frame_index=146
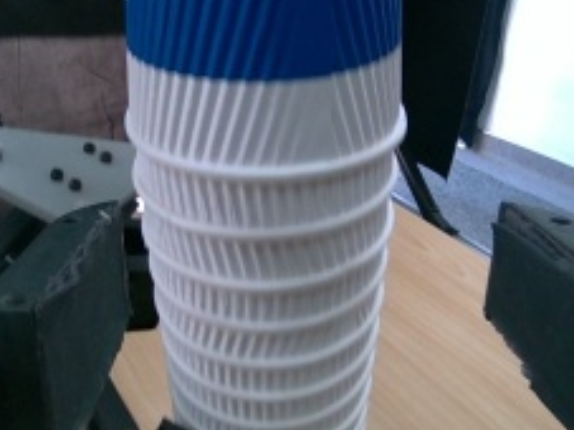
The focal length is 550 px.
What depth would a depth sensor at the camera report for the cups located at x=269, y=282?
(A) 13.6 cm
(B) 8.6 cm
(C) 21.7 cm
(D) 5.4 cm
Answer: (A) 13.6 cm
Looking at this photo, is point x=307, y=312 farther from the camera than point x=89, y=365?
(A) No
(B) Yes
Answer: (B) Yes
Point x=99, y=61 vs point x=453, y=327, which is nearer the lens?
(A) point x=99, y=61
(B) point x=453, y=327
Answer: (B) point x=453, y=327
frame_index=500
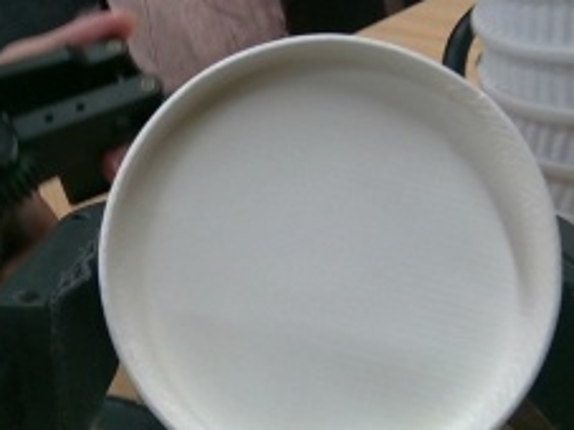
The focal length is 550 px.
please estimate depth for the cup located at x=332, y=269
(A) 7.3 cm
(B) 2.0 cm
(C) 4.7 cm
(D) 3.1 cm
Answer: (A) 7.3 cm
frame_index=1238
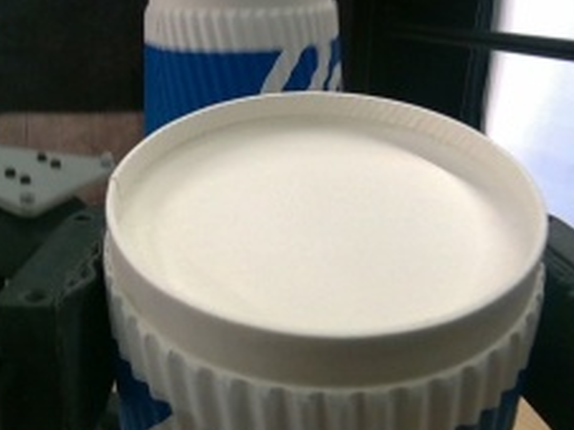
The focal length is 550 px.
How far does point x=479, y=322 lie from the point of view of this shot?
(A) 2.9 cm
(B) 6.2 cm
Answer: (B) 6.2 cm
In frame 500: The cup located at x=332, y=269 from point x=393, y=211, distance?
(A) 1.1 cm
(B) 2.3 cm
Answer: (A) 1.1 cm
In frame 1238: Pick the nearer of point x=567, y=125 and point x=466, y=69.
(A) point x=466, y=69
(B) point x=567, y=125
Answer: (A) point x=466, y=69
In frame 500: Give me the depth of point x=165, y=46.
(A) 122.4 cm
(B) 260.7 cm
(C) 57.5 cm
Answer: (A) 122.4 cm
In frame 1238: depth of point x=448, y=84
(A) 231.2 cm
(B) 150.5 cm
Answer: (B) 150.5 cm
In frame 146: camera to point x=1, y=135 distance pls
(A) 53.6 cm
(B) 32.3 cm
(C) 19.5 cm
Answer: (C) 19.5 cm
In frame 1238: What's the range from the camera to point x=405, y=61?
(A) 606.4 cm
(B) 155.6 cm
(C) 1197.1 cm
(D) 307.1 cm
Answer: (B) 155.6 cm
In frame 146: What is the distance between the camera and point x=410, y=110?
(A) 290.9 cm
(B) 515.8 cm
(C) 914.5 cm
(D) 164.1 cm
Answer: (D) 164.1 cm
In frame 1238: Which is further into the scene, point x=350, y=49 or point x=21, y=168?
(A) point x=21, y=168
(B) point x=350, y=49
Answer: (B) point x=350, y=49
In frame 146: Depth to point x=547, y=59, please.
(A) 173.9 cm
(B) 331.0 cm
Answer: (A) 173.9 cm
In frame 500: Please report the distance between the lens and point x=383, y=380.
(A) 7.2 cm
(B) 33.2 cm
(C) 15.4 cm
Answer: (A) 7.2 cm
